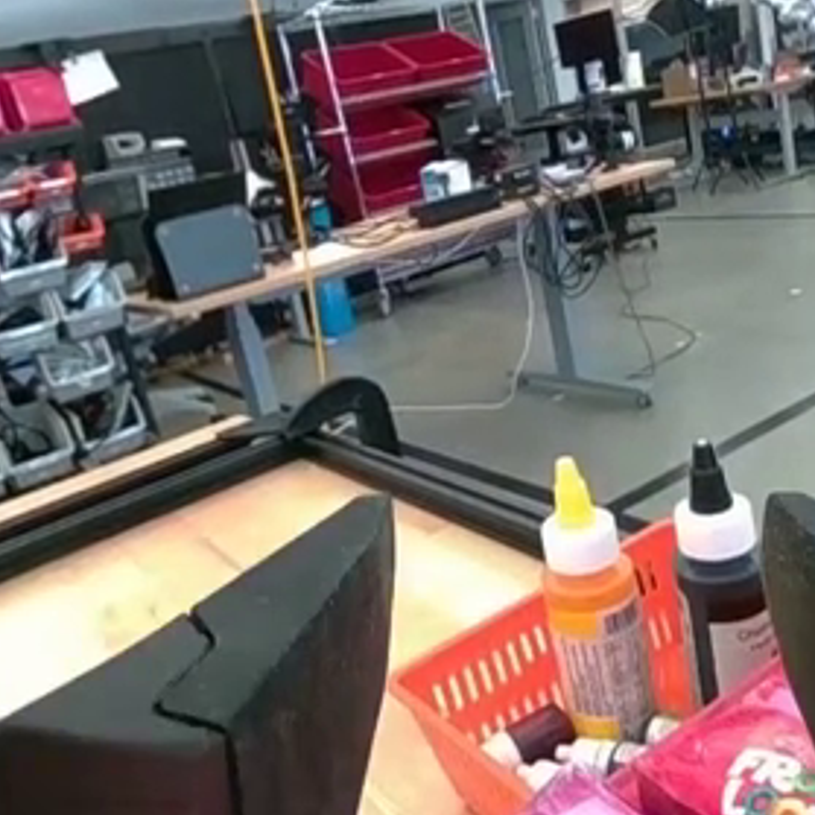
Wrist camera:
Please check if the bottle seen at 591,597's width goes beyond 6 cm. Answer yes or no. No.
